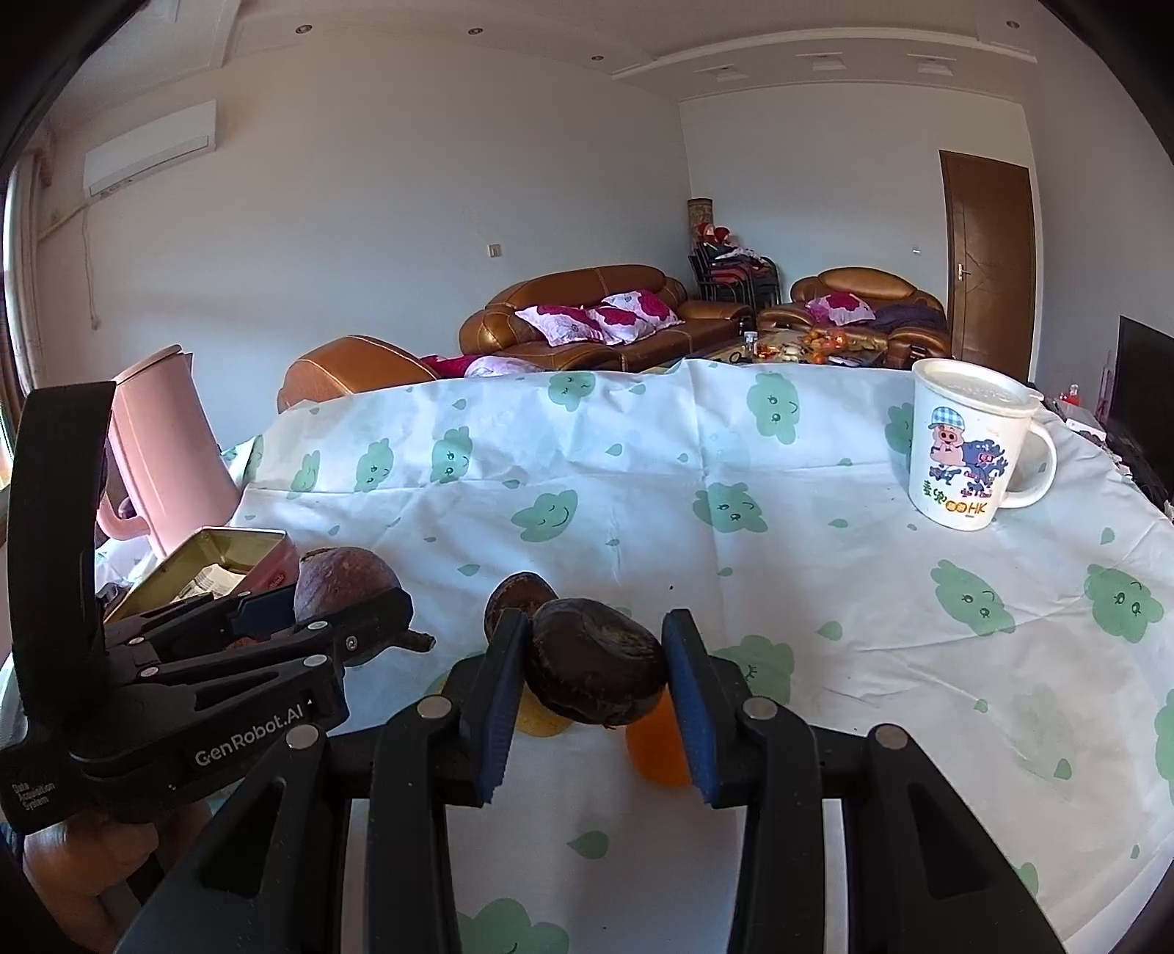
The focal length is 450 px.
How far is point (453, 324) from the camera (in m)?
2.574
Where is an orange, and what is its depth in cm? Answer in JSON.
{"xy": [654, 737], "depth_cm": 13.8}
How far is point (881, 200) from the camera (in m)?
2.622
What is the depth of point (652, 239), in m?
3.566
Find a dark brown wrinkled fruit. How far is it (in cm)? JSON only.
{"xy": [593, 664], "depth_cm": 9.9}
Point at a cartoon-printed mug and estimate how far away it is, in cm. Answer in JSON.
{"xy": [972, 415], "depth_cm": 19.1}
